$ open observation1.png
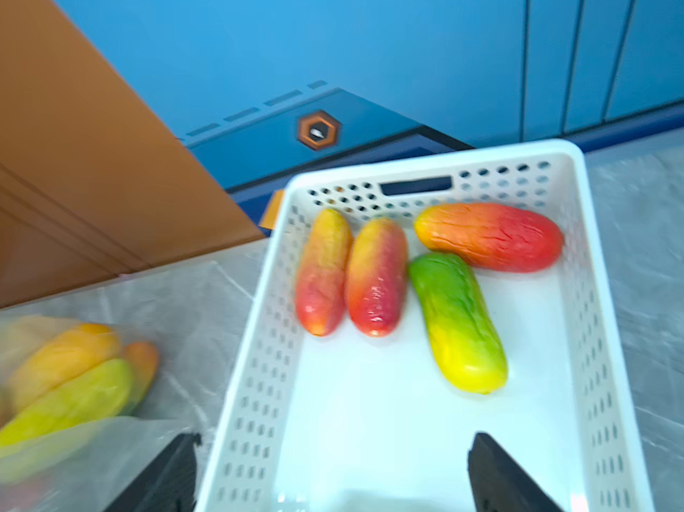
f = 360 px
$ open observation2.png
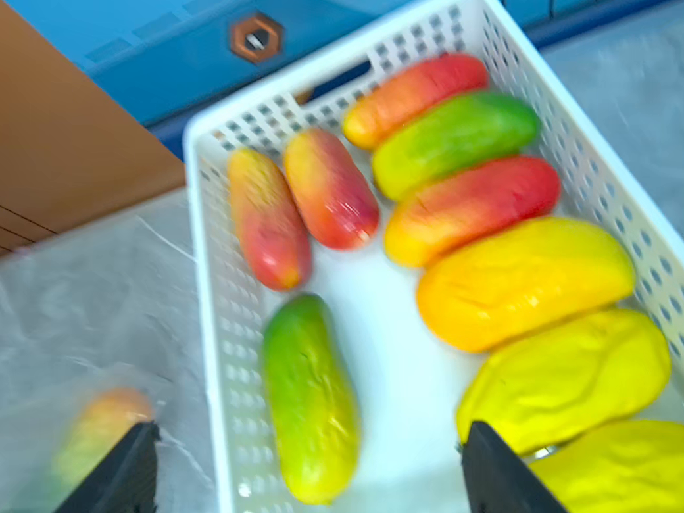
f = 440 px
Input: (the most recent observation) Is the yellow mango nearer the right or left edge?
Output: right
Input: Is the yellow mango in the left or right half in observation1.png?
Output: left
